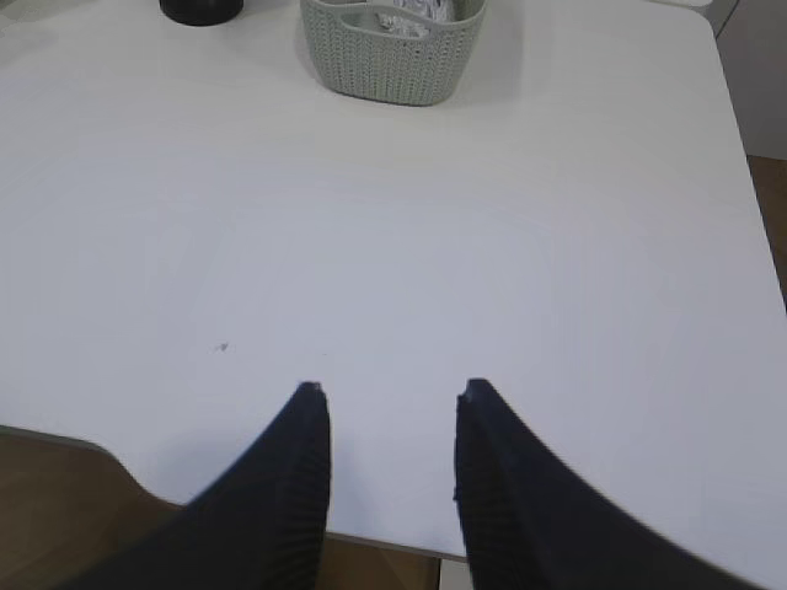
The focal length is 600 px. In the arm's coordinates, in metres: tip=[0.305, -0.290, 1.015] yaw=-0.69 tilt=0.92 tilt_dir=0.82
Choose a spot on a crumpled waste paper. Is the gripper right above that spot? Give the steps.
Crumpled waste paper: pixel (417, 27)
Where the gripper would land: (347, 526)
Offset right in the image ≈ 0.043 m
Offset up in the image ≈ 0.343 m
Image right, in the arm's axes = (cos(yaw), sin(yaw)) = (cos(-0.69), sin(-0.69)) = (0.771, -0.637)
Image up, in the arm's axes = (-sin(yaw), cos(yaw)) = (0.637, 0.771)
Move = offset right · image right + offset up · image up = 0.043 · (0.771, -0.637) + 0.343 · (0.637, 0.771) = (0.252, 0.237) m
New position = tip + move = (0.305, -0.290) + (0.252, 0.237) = (0.557, -0.053) m
Distance to move = √(0.252² + 0.237²) = 0.346 m
Lined up (within 0.02 m)? 0.346 ≥ 0.02, so no
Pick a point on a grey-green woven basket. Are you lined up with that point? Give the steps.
Grey-green woven basket: pixel (394, 55)
Where the gripper would land: (347, 526)
Offset right in the image ≈ 0.028 m
Offset up in the image ≈ 0.341 m
Image right, in the arm's axes = (cos(yaw), sin(yaw)) = (cos(-0.69), sin(-0.69)) = (0.771, -0.637)
Image up, in the arm's axes = (-sin(yaw), cos(yaw)) = (0.637, 0.771)
Move = offset right · image right + offset up · image up = 0.028 · (0.771, -0.637) + 0.341 · (0.637, 0.771) = (0.239, 0.245) m
New position = tip + move = (0.305, -0.290) + (0.239, 0.245) = (0.544, -0.045) m
Distance to move = √(0.239² + 0.245²) = 0.342 m
Lined up (within 0.02 m)? 0.342 ≥ 0.02, so no
